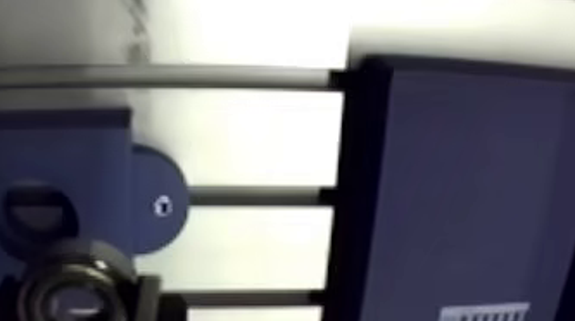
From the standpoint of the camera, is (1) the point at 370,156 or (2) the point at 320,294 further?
(2) the point at 320,294

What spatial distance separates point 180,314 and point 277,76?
0.13 m

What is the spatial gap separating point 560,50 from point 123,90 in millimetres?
187

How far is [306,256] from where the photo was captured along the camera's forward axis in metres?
0.29

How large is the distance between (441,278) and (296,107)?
0.11 metres

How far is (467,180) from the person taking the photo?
0.28 metres

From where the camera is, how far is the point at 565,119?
0.28 metres

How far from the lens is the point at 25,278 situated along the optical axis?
0.16 meters

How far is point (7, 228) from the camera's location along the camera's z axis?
0.24m

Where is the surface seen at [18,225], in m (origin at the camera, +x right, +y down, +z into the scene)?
(-0.106, 0.024, 0.245)

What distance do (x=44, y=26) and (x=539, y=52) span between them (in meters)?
0.20

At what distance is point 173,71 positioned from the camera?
0.26 metres

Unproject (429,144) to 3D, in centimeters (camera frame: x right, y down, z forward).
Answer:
(5.9, -0.7, 27.2)

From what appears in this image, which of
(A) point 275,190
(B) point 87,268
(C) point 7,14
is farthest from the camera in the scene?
(A) point 275,190

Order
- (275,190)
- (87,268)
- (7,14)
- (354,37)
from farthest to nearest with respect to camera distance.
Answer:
(275,190) > (354,37) > (7,14) > (87,268)

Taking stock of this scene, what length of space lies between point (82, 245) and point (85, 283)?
0.43 inches

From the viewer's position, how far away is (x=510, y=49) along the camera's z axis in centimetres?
26.9

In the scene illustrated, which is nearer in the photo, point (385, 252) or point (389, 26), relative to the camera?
point (389, 26)

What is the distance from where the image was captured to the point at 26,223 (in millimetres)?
248

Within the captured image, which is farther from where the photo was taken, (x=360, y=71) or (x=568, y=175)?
(x=568, y=175)

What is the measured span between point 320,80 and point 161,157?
0.07 meters

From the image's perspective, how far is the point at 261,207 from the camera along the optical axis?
27.6 cm

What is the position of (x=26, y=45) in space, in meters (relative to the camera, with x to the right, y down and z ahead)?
(-0.096, -0.045, 0.233)
